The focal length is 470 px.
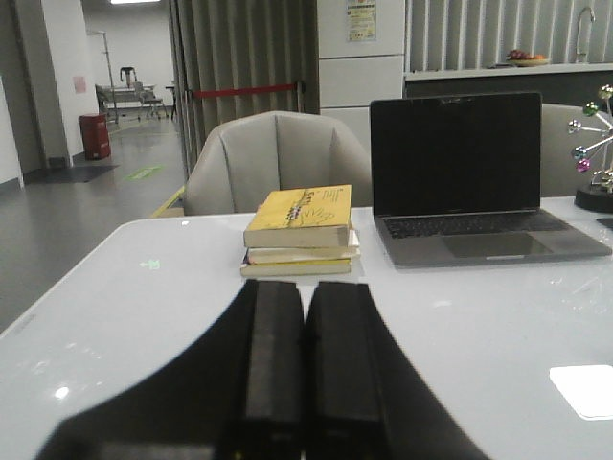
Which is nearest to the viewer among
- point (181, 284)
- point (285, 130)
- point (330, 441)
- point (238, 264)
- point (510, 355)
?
point (330, 441)

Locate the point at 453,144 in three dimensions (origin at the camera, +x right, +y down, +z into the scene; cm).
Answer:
(25.7, -11.3, 82.8)

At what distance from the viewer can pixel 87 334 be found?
531 mm

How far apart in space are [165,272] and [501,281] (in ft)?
1.514

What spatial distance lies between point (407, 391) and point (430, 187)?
2.593ft

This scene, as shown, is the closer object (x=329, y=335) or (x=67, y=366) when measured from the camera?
(x=329, y=335)

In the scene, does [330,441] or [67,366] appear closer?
[330,441]

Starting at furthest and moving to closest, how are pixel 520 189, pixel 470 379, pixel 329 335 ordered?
pixel 520 189, pixel 470 379, pixel 329 335

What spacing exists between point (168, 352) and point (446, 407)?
0.912 ft

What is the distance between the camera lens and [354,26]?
10.033ft

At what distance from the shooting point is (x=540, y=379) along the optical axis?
42.0cm

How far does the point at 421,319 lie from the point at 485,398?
13.1 centimetres

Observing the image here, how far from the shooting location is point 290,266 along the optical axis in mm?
645

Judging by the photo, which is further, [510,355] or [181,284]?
[181,284]

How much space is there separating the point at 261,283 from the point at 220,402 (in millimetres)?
45

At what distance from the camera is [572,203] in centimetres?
89.3

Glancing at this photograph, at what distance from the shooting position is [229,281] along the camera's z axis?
64.5 cm

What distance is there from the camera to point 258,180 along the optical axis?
46.76 inches

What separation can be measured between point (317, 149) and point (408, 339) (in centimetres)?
76.5

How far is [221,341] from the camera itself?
3.49 inches

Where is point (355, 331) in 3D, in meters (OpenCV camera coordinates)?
(0.010, 0.024, 0.093)

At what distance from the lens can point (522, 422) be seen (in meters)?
0.373

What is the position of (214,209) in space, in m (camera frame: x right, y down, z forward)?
(-0.221, 0.002, 1.112)
